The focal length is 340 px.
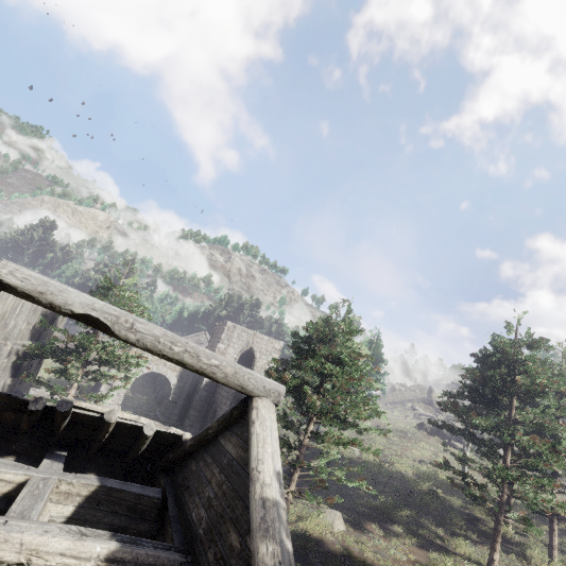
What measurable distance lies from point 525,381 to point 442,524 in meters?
9.88

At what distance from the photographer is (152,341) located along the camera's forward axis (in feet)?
19.3

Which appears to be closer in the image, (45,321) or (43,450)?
(43,450)

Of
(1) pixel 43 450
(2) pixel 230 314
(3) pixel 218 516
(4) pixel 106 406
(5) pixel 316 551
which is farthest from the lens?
(2) pixel 230 314

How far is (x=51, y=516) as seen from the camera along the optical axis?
661 cm

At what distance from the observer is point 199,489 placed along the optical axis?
6.70 meters

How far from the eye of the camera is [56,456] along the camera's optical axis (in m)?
7.92

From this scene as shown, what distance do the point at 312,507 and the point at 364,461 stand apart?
12.7m

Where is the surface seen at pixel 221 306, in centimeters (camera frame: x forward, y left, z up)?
(7072, 1230, -475)

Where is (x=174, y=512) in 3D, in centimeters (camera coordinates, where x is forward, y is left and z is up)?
(701, 207, -445)

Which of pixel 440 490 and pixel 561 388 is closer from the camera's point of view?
pixel 561 388

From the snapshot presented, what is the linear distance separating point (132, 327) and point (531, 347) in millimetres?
19923

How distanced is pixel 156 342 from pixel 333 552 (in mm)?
13353

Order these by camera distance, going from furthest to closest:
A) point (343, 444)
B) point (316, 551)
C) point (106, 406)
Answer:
point (106, 406) → point (316, 551) → point (343, 444)

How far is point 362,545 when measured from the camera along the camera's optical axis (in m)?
15.1

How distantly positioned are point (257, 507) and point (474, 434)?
17.9 meters

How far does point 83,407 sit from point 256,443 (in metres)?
4.39

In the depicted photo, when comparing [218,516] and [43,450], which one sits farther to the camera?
[43,450]

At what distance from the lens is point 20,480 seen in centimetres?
652

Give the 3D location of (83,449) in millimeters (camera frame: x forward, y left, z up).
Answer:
(9033, 4923, -4136)

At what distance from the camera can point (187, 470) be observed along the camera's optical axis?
7.72m

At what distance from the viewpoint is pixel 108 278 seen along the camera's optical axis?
1913cm

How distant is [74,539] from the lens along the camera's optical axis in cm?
512
